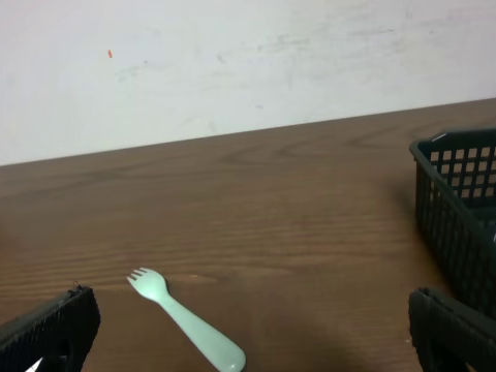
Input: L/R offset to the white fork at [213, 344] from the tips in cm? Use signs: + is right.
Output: -2.8
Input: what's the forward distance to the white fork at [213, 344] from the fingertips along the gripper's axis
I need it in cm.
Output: 11.1
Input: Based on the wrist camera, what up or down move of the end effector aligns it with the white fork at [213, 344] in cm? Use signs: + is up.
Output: -15.6
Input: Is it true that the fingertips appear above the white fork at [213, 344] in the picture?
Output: yes
